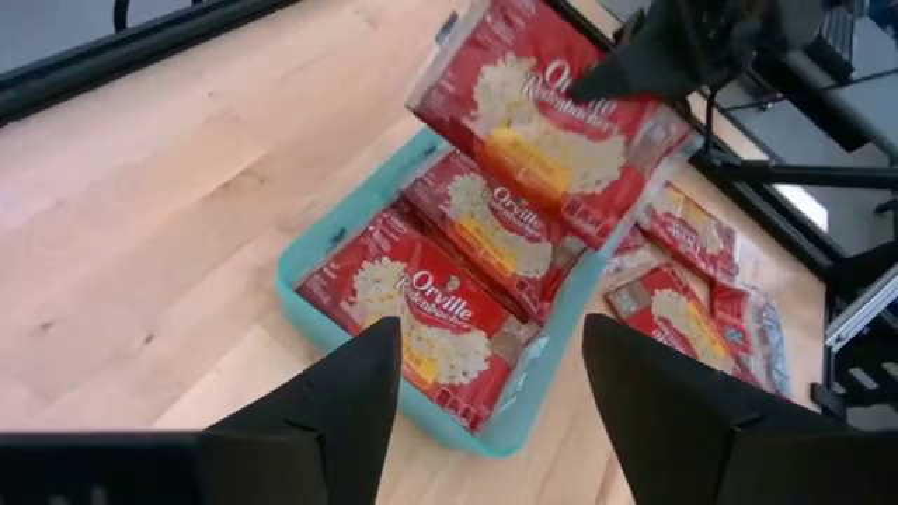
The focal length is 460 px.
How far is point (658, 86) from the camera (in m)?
0.282
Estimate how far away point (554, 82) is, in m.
0.291
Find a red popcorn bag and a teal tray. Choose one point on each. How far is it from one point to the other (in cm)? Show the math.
Red popcorn bag: at (387, 275), depth ≈ 32.2 cm
Teal tray: at (500, 439), depth ≈ 28.2 cm
Difference across the image ≈ 12.6 cm
Depth difference = 32.2 − 28.2 = 4.0 cm
Straight-line distance = √(difference across the image² + depth difference²) = √(12.6² + 4.0²) = 13.2 cm
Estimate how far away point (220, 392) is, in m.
0.278
